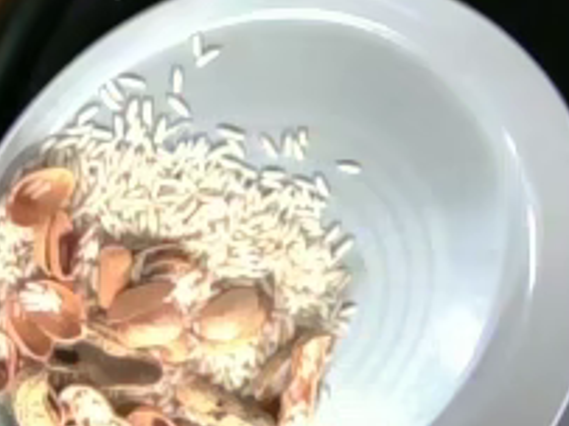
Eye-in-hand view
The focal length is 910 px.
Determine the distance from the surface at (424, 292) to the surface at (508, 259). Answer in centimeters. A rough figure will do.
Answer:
3 cm
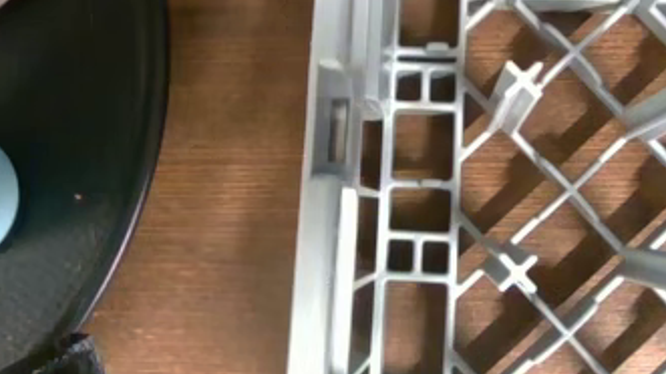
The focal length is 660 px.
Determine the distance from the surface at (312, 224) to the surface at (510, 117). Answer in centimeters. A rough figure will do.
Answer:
9 cm
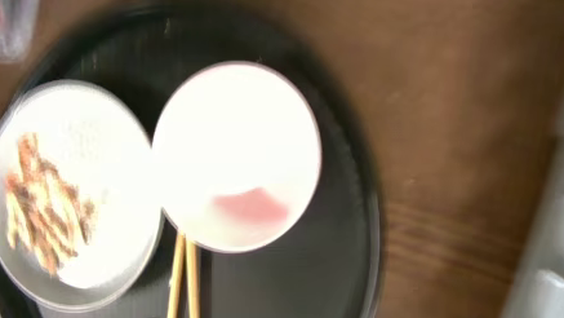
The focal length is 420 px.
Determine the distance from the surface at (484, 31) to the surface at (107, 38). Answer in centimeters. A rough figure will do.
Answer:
30 cm
